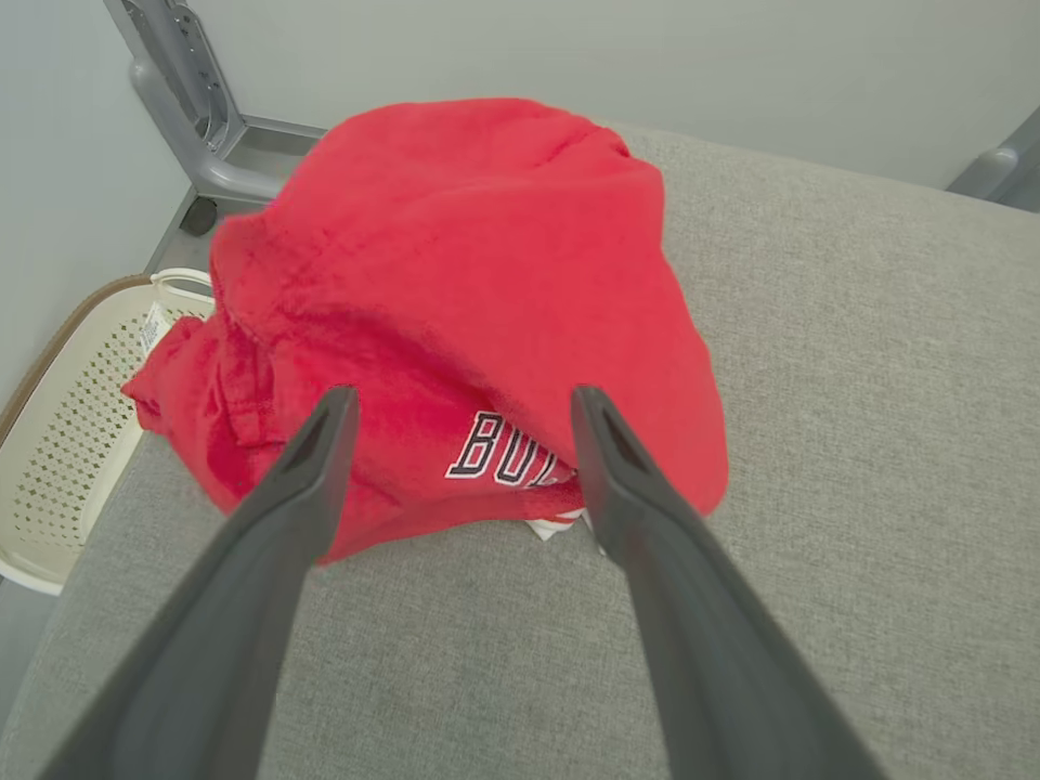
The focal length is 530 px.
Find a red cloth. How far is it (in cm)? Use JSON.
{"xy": [446, 277], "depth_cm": 16.0}
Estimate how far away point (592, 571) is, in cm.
22.2
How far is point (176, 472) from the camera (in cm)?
26.4
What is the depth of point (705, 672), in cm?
5.9
